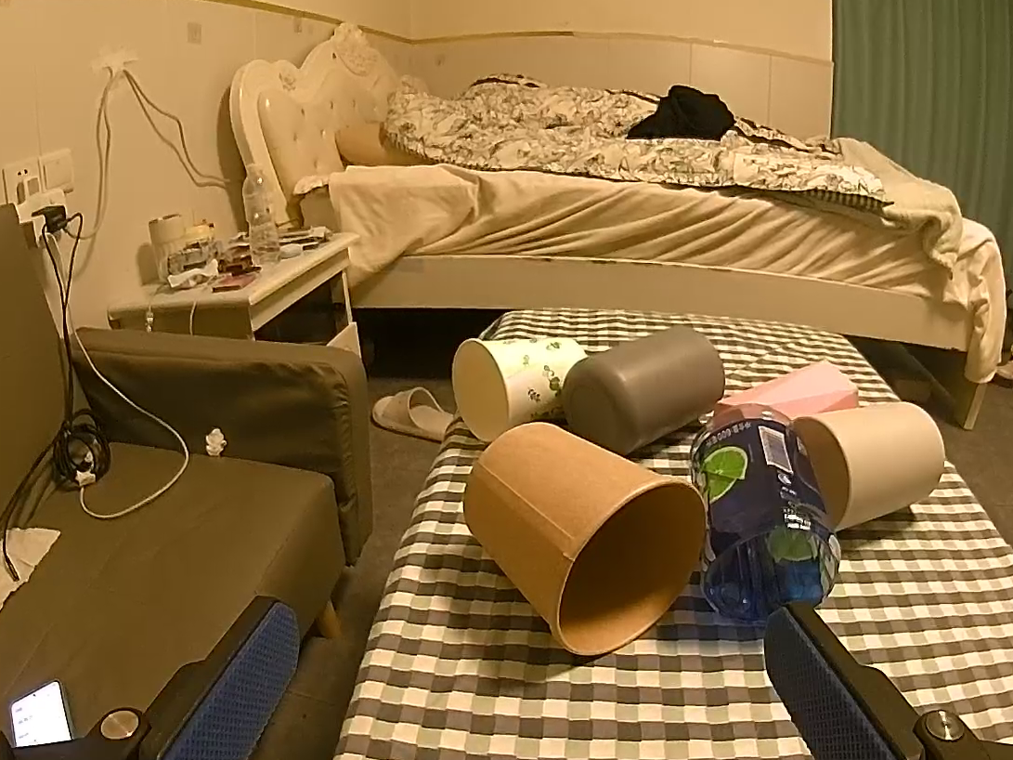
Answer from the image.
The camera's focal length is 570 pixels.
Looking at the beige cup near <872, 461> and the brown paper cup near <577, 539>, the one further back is the beige cup.
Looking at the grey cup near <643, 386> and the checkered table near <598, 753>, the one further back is the grey cup.
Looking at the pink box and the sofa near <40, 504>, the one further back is the sofa.
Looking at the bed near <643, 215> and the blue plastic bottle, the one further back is the bed.
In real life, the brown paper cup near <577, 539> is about 11.5 cm long.
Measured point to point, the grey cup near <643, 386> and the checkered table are 22.3 cm apart.
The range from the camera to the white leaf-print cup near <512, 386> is 36.2 cm.
